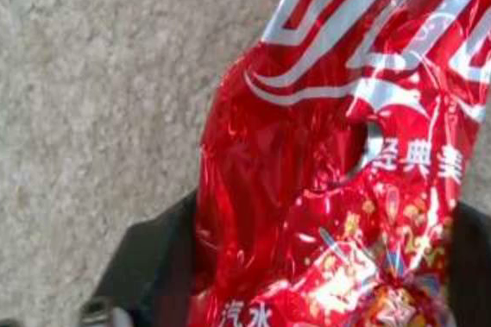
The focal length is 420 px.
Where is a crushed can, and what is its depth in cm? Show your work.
Location: (348, 195)
Endpoints: (199, 169), (454, 209)
Size in pixels = √((454 - 199)² + (209 - 169)²) = 258 px
Physical size ≈ 6.7 cm
Depth = focal length × physical size / size in pixels = 420 × 6.7 / 258 = 10.9 cm
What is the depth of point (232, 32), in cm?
12.8
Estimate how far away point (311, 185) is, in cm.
10.2
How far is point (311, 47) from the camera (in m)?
0.10
